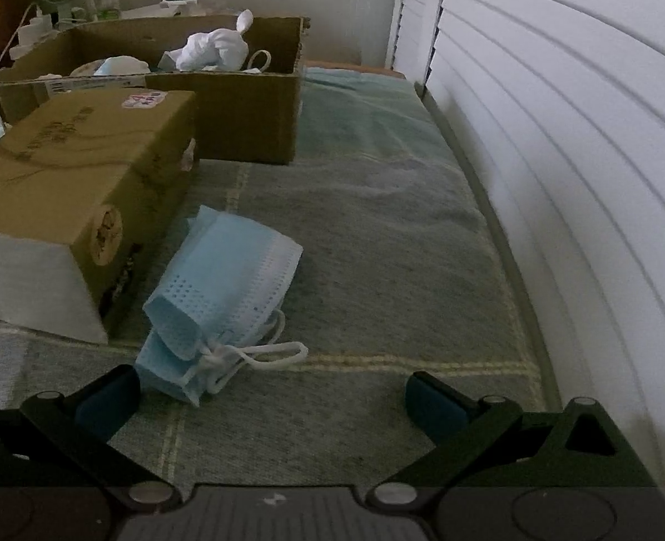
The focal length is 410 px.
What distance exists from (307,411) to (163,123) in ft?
0.461

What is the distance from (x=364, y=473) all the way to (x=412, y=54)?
70.5 centimetres

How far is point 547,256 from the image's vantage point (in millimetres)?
202

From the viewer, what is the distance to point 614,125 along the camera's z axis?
145 millimetres

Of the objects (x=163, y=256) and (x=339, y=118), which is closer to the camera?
(x=163, y=256)

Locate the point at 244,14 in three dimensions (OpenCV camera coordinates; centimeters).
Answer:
(-6.6, -21.3, 29.2)

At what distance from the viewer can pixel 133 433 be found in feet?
0.418

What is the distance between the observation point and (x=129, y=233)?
15.4 centimetres

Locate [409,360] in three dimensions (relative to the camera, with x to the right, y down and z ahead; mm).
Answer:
(32, 36, 165)

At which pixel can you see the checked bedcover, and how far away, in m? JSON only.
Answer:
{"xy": [372, 240], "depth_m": 0.207}

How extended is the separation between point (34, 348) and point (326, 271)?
136 millimetres

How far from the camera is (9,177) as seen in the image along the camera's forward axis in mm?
128

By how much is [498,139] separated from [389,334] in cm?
17.8

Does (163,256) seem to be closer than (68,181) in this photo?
No

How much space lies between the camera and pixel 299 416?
14.3 cm

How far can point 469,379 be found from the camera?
16.3 centimetres

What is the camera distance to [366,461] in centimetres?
13.4

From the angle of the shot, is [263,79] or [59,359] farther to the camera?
[263,79]
